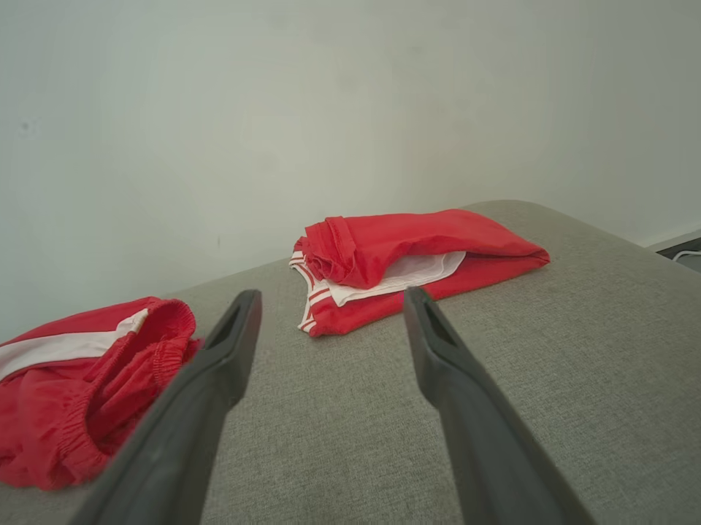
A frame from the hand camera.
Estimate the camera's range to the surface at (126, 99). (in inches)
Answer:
18.0
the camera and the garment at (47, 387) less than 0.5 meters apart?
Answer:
yep
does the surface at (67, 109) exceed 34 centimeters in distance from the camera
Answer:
yep
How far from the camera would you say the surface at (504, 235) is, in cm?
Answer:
30.7
